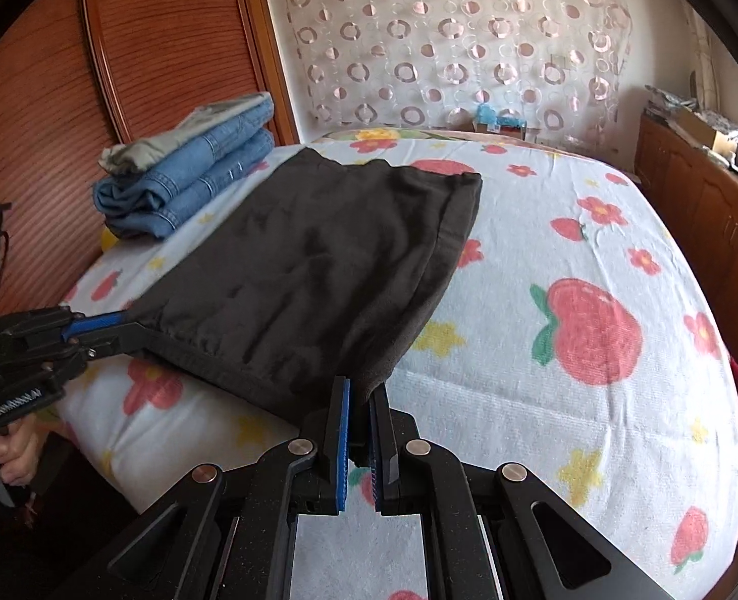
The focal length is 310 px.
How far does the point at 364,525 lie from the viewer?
0.11 metres

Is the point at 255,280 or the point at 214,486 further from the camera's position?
the point at 255,280

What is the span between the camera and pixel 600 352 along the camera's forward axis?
143 millimetres

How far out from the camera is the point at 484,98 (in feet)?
5.00

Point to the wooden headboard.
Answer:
(57,115)

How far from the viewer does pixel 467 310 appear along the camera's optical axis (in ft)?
0.59

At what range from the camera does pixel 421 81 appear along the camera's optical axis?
157.6 cm

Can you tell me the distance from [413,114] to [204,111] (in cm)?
170.8

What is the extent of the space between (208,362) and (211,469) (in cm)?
11.2

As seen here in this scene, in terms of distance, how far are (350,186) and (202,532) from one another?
0.31 meters

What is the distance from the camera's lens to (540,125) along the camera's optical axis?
1.49m

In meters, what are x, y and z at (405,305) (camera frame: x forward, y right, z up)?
(0.186, 0.021, -0.003)

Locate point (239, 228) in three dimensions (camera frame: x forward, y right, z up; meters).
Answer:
(0.274, -0.121, 0.068)

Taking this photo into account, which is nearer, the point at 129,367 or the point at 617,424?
the point at 617,424

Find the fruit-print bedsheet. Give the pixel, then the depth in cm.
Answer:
[587, 317], 16.1 cm

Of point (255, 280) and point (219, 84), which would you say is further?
point (219, 84)

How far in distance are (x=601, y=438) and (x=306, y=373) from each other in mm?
154

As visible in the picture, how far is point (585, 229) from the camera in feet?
0.73

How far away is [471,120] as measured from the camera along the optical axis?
165.3 centimetres
